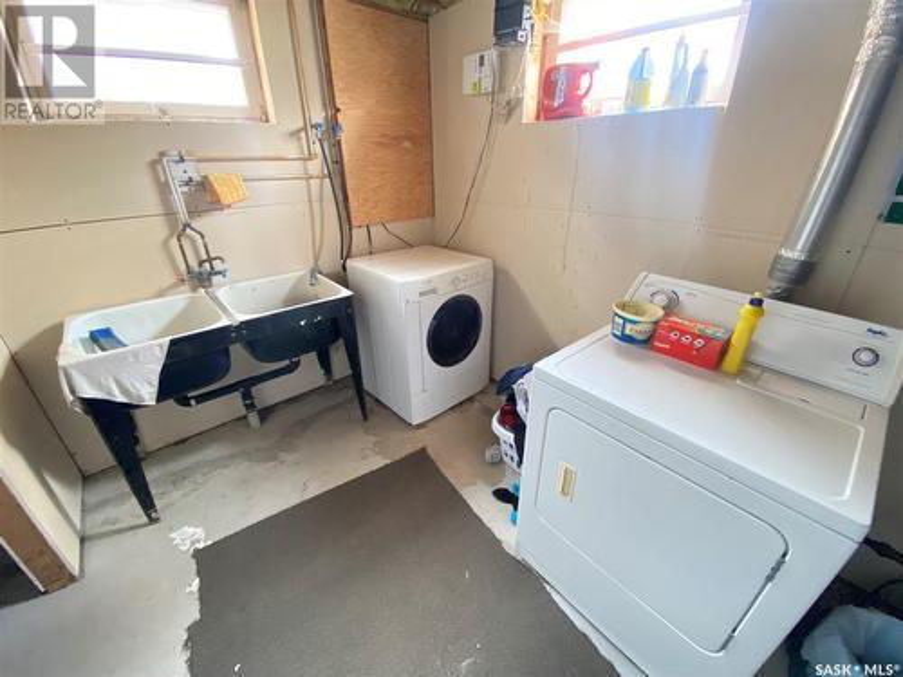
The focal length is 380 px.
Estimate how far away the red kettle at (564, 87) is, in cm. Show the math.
Opposite edges: (540, 119), (597, 63)
Physical size ≈ 36.5 cm
Apparent size = √((597 - 540)² + (119 - 63)²) = 80 px
Distance = focal length · physical size / apparent size = 380 · 36.5 / 80 = 173.4 cm
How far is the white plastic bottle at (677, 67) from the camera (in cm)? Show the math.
Opposite edges: (684, 36), (670, 107)
Physical size ≈ 27.1 cm
Apparent size = √((684 - 670)² + (107 - 36)²) = 72 px
Distance = focal length · physical size / apparent size = 380 · 27.1 / 72 = 143.0 cm
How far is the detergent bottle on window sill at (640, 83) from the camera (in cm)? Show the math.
Opposite edges: (643, 47), (636, 111)
Physical size ≈ 25.7 cm
Apparent size = √((643 - 636)² + (111 - 47)²) = 64 px
Distance = focal length · physical size / apparent size = 380 · 25.7 / 64 = 152.6 cm
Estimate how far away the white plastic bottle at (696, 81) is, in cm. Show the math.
Opposite edges: (703, 50), (694, 105)
Physical size ≈ 20.5 cm
Apparent size = √((703 - 694)² + (105 - 50)²) = 56 px
Distance = focal length · physical size / apparent size = 380 · 20.5 / 56 = 139.1 cm
